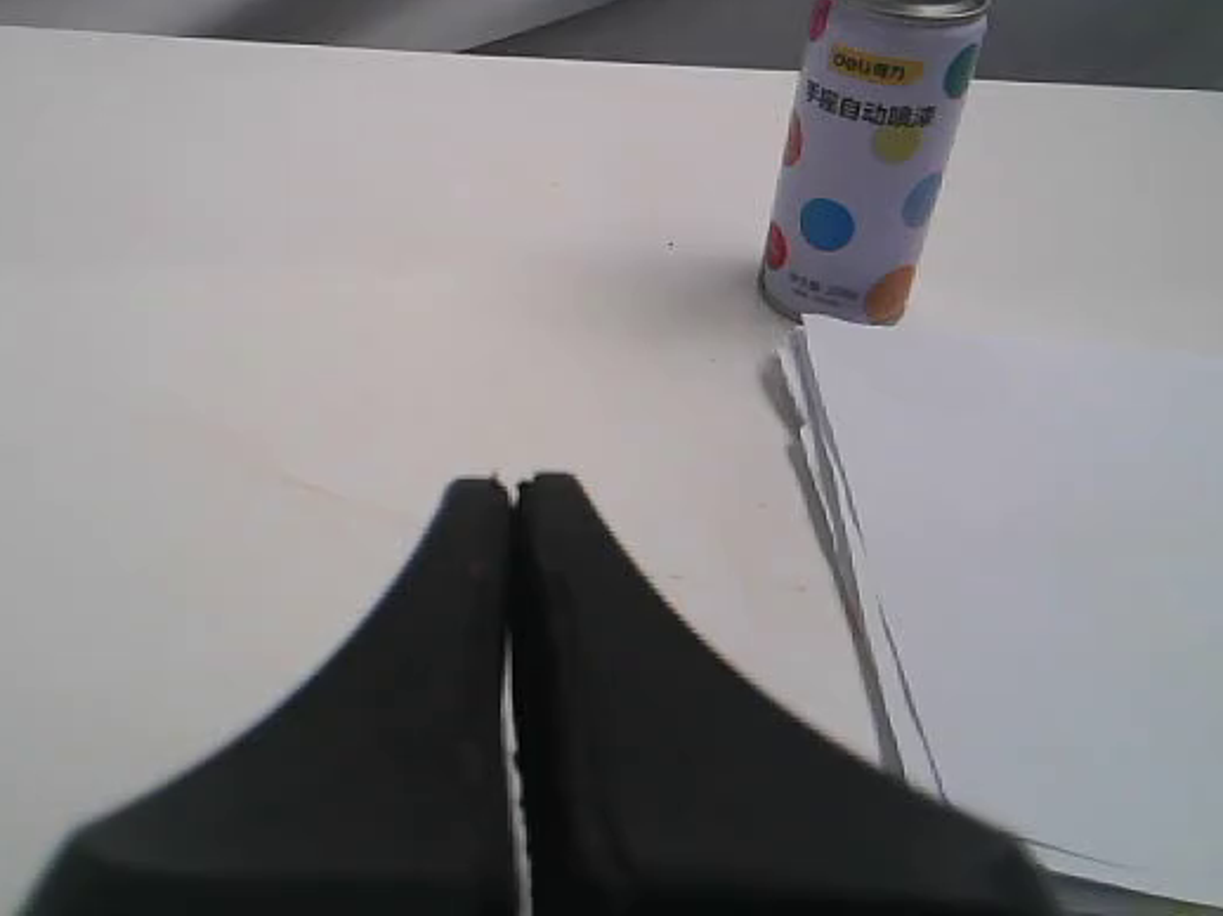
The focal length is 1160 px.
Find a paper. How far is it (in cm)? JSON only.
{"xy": [1075, 586], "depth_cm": 35.2}
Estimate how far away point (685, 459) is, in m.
0.394
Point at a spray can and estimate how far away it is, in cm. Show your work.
Position in the image: (874, 147)
Opposite edges: (795, 89), (955, 132)
Size in pixels = √((955 − 795)² + (132 − 89)²) = 166 px
Physical size ≈ 5.8 cm
Depth = focal length × physical size / size in pixels = 1160 × 5.8 / 166 = 40.5 cm
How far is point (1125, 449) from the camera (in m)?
0.406
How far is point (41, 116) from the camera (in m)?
0.595
